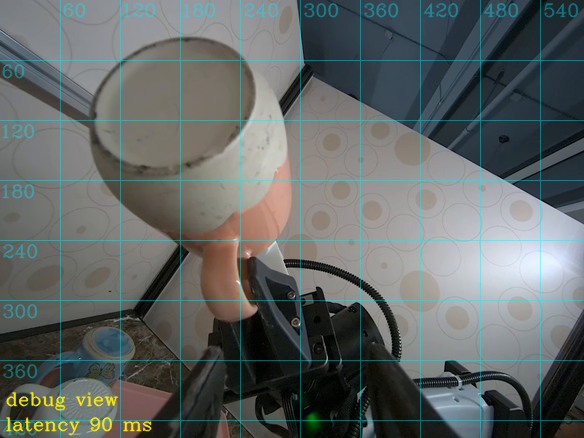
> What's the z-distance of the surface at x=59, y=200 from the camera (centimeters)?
44.2 centimeters
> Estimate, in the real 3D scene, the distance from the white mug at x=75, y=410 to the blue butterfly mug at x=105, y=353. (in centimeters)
8.1 centimeters
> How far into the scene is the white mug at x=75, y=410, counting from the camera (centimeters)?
33.9 centimeters
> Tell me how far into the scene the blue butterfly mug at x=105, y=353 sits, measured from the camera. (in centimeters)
41.0 centimeters
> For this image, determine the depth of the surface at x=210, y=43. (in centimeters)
11.0 centimeters
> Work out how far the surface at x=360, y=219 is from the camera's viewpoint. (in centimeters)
74.8 centimeters
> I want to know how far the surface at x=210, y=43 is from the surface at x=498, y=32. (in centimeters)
270.6 centimeters
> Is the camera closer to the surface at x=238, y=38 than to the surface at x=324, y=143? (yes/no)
yes
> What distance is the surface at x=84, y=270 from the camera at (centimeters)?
56.7 centimeters
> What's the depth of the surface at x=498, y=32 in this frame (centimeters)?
186.2 centimeters
